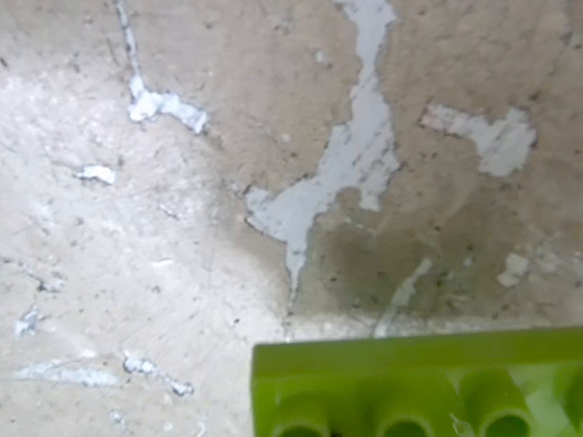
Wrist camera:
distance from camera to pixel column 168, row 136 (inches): 4.5
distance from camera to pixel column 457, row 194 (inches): 4.7
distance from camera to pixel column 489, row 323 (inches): 5.2
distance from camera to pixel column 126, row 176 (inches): 4.7
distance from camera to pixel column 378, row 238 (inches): 4.8
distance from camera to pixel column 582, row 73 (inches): 4.2
